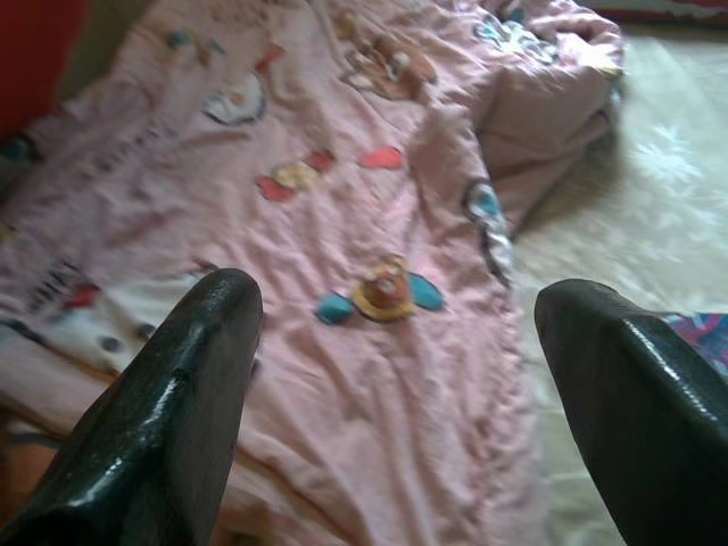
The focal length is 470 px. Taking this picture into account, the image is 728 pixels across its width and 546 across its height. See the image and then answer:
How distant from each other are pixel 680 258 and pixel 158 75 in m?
0.832

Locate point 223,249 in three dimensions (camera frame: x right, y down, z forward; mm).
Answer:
(-156, -26, 499)

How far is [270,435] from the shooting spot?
0.341 metres

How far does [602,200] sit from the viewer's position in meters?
0.615

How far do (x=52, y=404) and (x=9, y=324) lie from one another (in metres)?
0.143

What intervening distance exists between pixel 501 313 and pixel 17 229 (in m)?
0.559

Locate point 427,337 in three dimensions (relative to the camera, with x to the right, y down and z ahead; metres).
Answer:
(0.056, 0.060, 0.433)

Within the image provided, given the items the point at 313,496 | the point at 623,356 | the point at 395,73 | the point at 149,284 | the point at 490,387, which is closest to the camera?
the point at 623,356

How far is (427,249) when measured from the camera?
51.6 cm

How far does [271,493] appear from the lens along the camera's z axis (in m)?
0.325

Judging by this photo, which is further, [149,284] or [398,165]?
[398,165]

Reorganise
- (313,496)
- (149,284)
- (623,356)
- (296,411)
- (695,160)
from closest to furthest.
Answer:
(623,356) → (313,496) → (296,411) → (149,284) → (695,160)

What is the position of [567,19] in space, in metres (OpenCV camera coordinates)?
(0.394, -0.500, 0.897)

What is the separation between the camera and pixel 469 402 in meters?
0.390

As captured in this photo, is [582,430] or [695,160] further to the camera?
[695,160]

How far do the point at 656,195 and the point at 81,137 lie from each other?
32.62 inches

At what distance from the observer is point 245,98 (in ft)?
2.390

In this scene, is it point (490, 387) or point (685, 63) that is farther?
point (685, 63)

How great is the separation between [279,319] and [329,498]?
6.55 inches

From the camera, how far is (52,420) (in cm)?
33.9

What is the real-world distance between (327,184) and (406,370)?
0.852 ft

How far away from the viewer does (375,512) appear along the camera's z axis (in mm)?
339

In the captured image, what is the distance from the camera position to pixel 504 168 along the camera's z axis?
592mm
